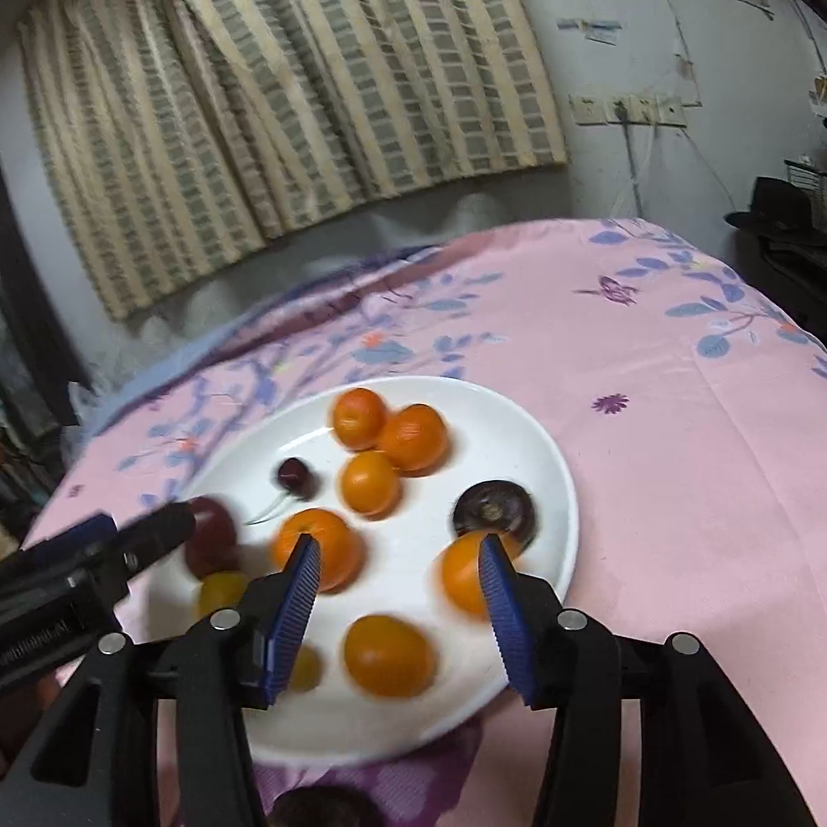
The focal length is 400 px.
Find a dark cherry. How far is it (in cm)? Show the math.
Location: (295, 476)
Edge pixels: (278, 466), (315, 488)
Size in the image = sqrt((315 - 278)^2 + (488 - 466)^2) = 43 px
Physical size ≈ 2.9 cm
Depth = focal length * physical size / size in the image = 400 * 2.9 / 43 = 27.0 cm
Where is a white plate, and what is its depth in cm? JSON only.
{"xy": [331, 725], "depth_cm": 14.1}
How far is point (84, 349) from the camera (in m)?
1.220
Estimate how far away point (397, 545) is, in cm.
21.7
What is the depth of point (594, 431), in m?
0.231
